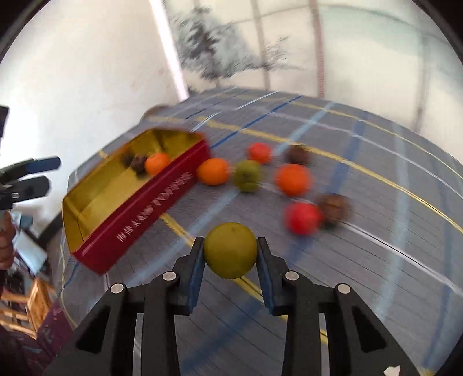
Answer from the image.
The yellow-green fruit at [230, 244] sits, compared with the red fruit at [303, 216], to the left in the photo.
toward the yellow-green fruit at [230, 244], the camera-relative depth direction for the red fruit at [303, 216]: closer
